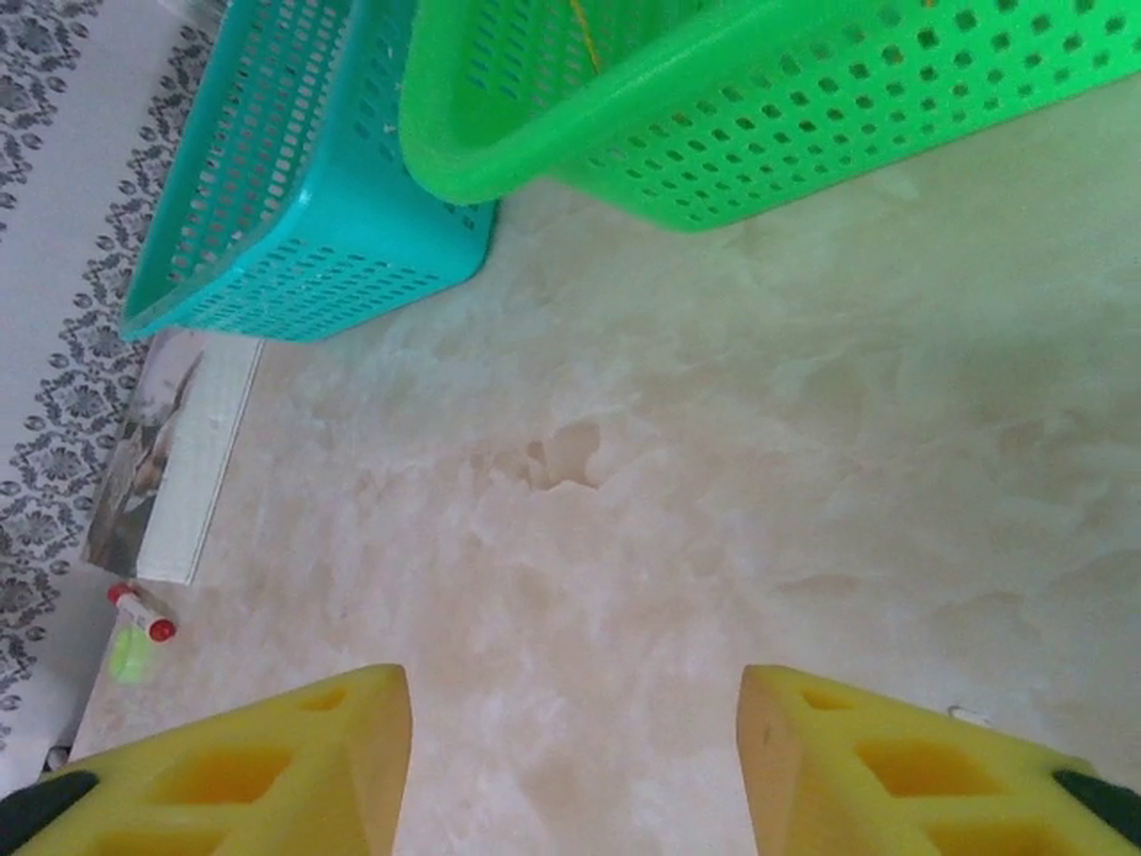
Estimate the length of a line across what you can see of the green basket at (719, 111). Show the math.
Real size: about 17.7 cm
Edge pixels: (402, 115), (1018, 115)
Apparent size = 1018 - 402 = 616 px
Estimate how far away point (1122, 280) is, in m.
0.157
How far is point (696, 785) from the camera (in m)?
0.192
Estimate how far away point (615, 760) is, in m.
0.212
